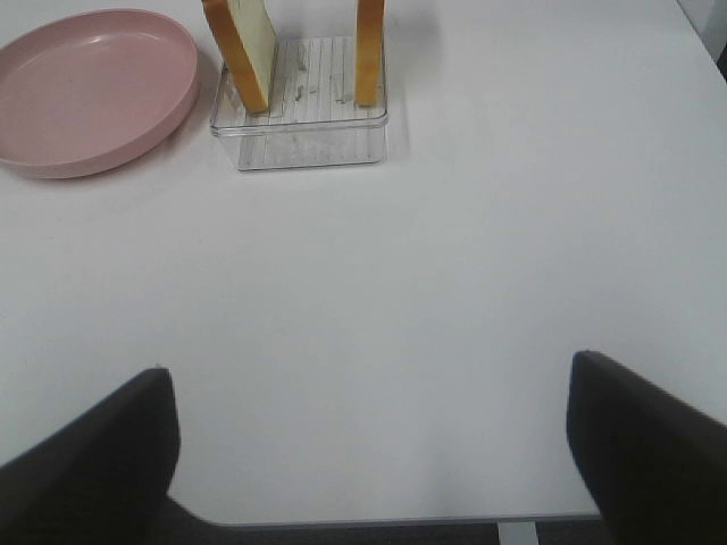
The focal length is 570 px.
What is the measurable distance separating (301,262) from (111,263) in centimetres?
13.7

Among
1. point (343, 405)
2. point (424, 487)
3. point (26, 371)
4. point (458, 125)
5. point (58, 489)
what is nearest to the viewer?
point (58, 489)

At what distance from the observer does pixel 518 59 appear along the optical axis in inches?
19.81

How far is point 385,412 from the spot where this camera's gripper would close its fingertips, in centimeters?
22.1

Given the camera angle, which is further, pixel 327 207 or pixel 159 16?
pixel 159 16

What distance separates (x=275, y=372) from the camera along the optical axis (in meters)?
0.35

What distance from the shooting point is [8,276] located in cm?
40.8

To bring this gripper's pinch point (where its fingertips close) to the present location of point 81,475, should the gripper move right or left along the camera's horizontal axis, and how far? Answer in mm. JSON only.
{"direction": "left", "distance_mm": 41}

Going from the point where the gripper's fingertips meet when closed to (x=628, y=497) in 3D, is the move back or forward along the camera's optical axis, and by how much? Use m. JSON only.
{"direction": "back", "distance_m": 0.023}

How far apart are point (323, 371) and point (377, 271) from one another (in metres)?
0.08

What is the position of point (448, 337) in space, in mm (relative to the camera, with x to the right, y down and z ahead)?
(53, 53, 356)

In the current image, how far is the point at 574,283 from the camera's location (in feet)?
1.22

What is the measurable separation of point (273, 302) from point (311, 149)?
0.12m

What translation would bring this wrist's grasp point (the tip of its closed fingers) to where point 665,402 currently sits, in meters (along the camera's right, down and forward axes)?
(0.049, -0.007, -0.026)

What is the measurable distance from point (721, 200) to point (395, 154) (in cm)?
23.4

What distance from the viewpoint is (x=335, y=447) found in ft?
1.06

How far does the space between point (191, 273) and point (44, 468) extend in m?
0.33

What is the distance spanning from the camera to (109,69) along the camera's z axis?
0.53 metres

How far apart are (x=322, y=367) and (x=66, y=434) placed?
0.872ft

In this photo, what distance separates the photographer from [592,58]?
49.7 cm

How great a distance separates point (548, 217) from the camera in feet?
1.32

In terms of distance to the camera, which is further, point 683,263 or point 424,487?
point 683,263

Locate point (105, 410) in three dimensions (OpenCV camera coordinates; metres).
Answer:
(-0.044, 0.027, 0.097)

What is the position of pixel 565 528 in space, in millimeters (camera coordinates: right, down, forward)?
(104, 143, 297)

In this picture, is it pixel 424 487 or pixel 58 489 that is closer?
pixel 58 489

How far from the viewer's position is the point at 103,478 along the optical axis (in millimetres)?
90

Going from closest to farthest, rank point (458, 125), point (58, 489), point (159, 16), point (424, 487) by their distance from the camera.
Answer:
point (58, 489) < point (424, 487) < point (458, 125) < point (159, 16)
